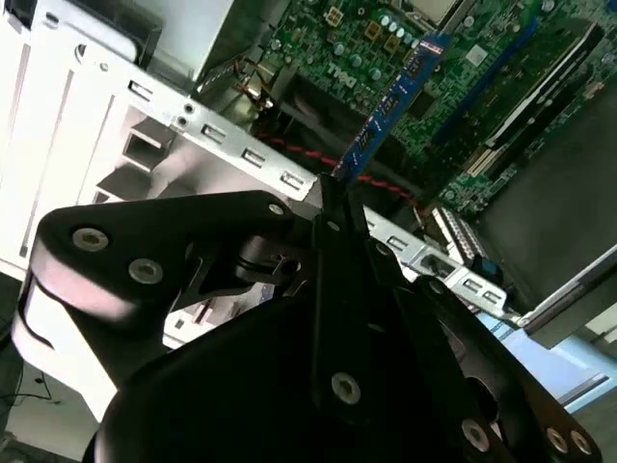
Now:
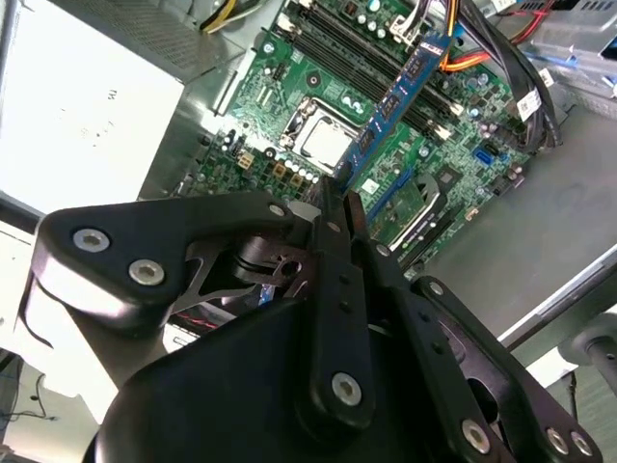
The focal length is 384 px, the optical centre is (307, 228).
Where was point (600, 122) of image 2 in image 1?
out of view
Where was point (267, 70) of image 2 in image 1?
out of view
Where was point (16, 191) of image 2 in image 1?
out of view
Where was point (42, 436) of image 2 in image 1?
[47, 421]
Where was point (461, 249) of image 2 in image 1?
[580, 132]
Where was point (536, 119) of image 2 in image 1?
out of view
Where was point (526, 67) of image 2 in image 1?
out of view
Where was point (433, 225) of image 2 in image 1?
[549, 102]
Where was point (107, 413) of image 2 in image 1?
on the gripper
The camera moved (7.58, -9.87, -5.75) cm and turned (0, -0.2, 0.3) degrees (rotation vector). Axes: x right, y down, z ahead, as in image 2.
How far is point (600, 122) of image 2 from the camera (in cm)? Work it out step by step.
Same point in image 1: out of view, so can't triangulate
Depth ≈ 28.8 cm
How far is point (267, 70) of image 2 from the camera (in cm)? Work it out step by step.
Same point in image 1: out of view, so can't triangulate
Depth ≈ 30.3 cm
